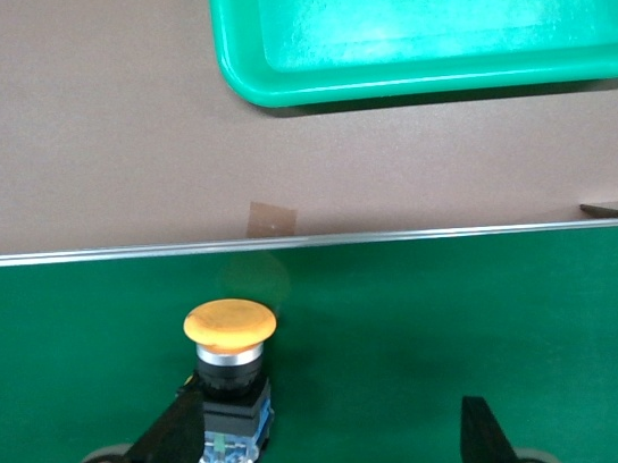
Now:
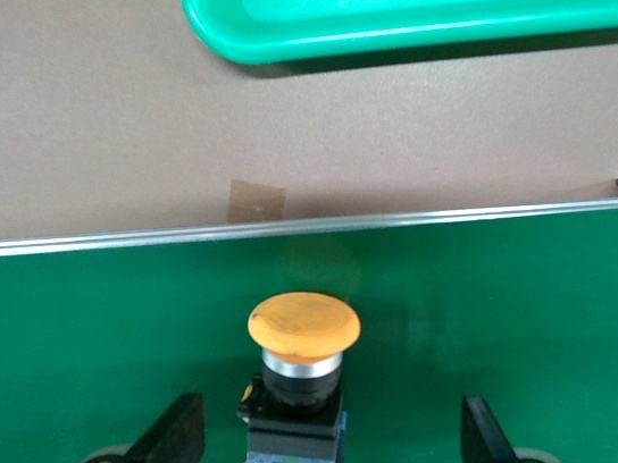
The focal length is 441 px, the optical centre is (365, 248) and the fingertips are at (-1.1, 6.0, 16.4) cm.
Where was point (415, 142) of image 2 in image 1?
[408, 171]
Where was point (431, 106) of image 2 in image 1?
[421, 141]
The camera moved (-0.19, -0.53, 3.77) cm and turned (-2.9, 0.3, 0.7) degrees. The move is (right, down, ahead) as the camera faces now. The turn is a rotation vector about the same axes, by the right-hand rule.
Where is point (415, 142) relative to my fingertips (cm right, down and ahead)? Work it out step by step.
In image 1: (408, 171)
Lens distortion: small
Corrected for the turn = (408, 171) rotated by (2.9, -0.3, -0.7) degrees = (405, 147)
Disparity in x = 405 - 415 = -10 px
Pixels from centre = 405 - 365 = 40 px
Depth = (focal length * move right - pixels from centre * move ahead) / disparity = (441 * (-0.19) - 40 * 3.77) / (-10) = (-83.79 - 150.8) / (-10) = -234.59 / (-10) = 23.5 cm
Right of the camera = (x - centre x) * depth / focal length = (415 - 365) * 23.5 / 441 = 2.7 cm
Down from the camera = (y - centre y) * depth / focal length = (142 - 248) * 23.5 / 441 = -5.6 cm
Offset = (right, down, depth) - fingertips = (2.7, -5.6, 23.5) - (-1.1, 6.0, 16.4) = (3.8, -11.6, 7.1) cm
Would closing now pinch that exact spot? no
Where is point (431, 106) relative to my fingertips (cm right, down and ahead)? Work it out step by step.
In image 1: (421, 141)
Lens distortion: small
Corrected for the turn = (421, 141) rotated by (2.9, -0.3, -0.7) degrees = (418, 116)
Disparity in x = 418 - 431 = -13 px
Pixels from centre = 418 - 365 = 53 px
Depth = (focal length * move right - pixels from centre * move ahead) / disparity = (441 * (-0.19) - 53 * 3.77) / (-13) = (-83.79 - 199.81) / (-13) = -283.6 / (-13) = 21.8 cm
Right of the camera = (x - centre x) * depth / focal length = (431 - 365) * 21.8 / 441 = 3.3 cm
Down from the camera = (y - centre y) * depth / focal length = (106 - 248) * 21.8 / 441 = -7.0 cm
Offset = (right, down, depth) - fingertips = (3.3, -7.0, 21.8) - (-1.1, 6.0, 16.4) = (4.4, -13.0, 5.4) cm
Would closing now pinch that exact spot? no
